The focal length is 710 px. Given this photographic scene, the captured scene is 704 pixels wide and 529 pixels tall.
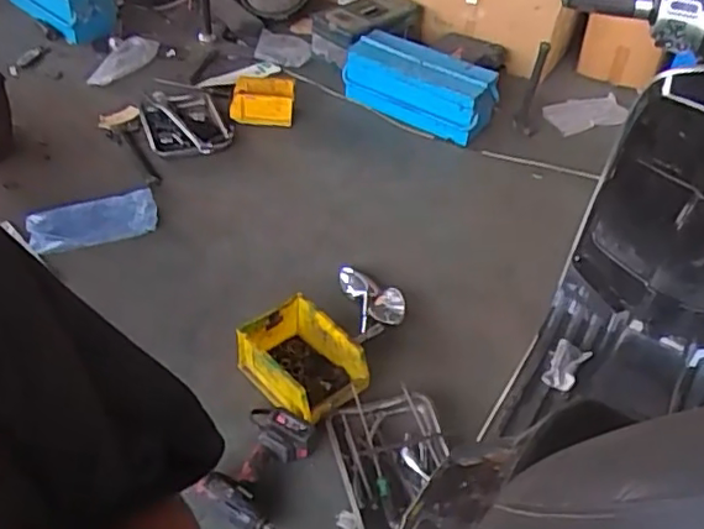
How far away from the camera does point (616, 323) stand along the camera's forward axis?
135.7 cm

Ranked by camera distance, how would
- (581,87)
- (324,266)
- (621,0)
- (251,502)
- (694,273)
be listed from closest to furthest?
(621,0) < (694,273) < (251,502) < (324,266) < (581,87)

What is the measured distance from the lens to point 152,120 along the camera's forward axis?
2457 millimetres

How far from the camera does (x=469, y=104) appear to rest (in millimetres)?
2423

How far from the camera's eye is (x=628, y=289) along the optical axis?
4.535 feet

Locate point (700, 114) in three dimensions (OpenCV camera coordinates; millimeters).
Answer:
(518, -223, 1049)

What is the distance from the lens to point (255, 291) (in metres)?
2.103

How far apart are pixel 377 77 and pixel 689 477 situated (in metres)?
2.390

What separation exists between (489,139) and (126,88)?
4.356 ft

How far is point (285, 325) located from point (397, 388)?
1.005ft

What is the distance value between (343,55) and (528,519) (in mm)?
2508

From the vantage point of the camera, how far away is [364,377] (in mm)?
1670

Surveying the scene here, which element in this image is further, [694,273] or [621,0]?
[694,273]

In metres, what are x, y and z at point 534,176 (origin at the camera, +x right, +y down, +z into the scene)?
(0.624, -0.303, 2.421)

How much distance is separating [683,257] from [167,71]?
217.8 centimetres

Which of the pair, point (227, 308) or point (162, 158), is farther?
point (162, 158)

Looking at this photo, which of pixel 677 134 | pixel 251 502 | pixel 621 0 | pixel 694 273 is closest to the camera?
pixel 621 0

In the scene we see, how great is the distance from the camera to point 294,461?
154.6 centimetres

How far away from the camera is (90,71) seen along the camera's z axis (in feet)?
8.791

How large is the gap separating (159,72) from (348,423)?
1742 millimetres

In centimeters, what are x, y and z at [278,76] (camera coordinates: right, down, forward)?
(-27.0, -69.2, 259.7)

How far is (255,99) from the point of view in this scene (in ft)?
8.304

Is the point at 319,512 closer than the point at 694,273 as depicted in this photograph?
No
